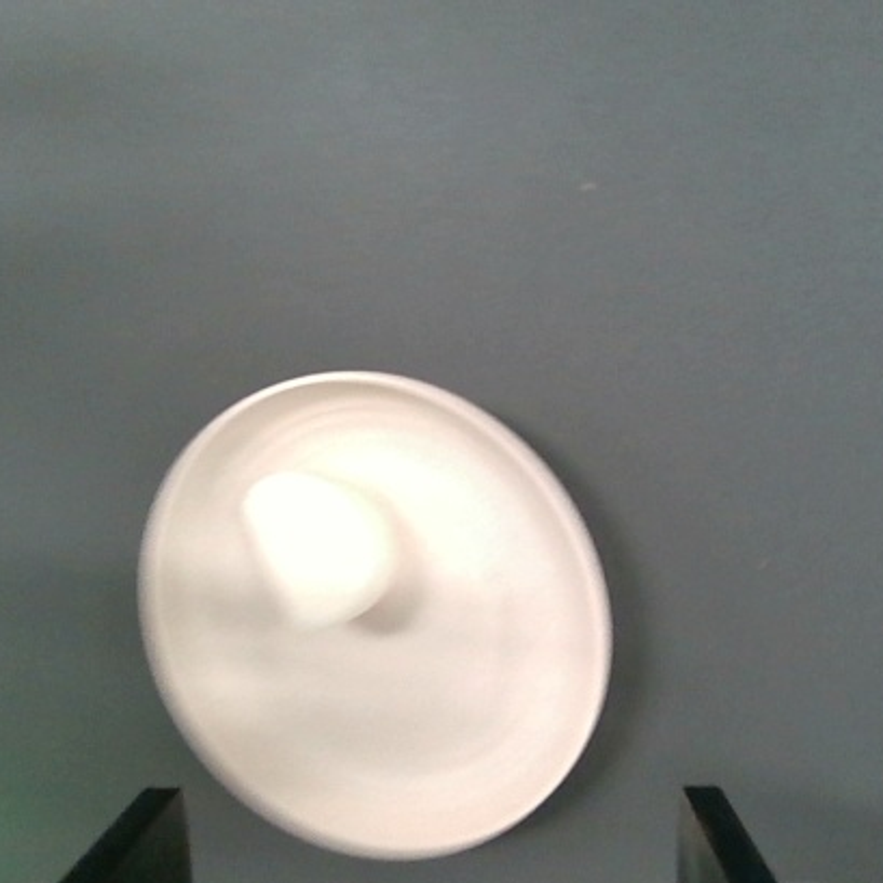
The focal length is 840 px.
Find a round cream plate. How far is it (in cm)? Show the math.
Position in the image: (376, 609)
Opposite edges: (197, 437), (551, 791)
Size in the image = √((551 − 197)² + (791 − 437)²) = 501 px
Real size ≈ 20.0 cm
Depth = focal length × real size / size in the image = 840 × 20.0 / 501 = 33.5 cm
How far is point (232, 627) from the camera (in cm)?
37.0
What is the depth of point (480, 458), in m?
0.321
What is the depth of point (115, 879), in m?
0.123
